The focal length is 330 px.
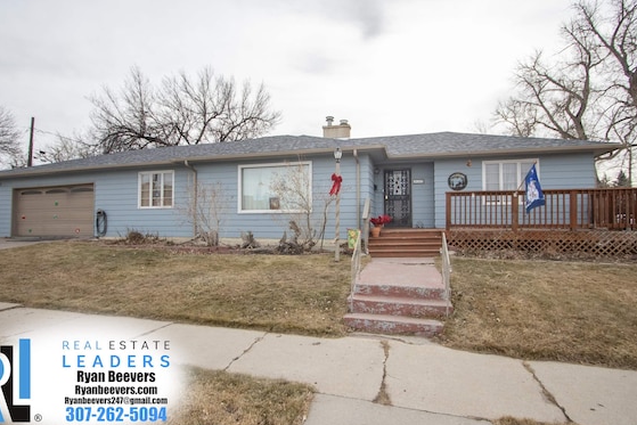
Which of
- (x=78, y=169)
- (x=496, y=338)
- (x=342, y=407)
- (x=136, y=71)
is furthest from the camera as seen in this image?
(x=136, y=71)

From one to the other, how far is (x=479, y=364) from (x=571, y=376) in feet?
2.53

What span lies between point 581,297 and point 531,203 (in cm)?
285

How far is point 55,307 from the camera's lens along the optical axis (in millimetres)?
5186

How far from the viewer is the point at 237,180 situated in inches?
411

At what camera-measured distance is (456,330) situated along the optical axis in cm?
395

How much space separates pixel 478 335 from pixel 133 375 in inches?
140

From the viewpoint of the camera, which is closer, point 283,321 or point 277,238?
point 283,321

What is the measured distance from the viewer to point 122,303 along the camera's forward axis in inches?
206

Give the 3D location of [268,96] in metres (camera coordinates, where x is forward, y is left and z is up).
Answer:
(25.98, 3.97, 9.30)

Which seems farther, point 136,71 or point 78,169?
point 136,71

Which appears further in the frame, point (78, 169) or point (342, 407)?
point (78, 169)

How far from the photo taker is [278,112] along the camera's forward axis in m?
26.3

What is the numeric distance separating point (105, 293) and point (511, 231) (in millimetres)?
8744

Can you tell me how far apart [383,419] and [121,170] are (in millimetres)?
12698

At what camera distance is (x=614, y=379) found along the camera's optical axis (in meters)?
2.91

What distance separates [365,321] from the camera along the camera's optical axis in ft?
13.9

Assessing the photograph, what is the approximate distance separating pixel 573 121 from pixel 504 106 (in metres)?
4.84

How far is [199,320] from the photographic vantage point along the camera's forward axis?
177 inches

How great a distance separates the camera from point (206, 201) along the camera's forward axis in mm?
10608

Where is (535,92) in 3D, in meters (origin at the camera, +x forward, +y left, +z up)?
(20.42, -13.88, 7.68)

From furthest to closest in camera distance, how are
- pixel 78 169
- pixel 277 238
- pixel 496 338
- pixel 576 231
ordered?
pixel 78 169, pixel 277 238, pixel 576 231, pixel 496 338

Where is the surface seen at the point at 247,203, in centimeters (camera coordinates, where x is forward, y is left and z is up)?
(1035, 221, 30)
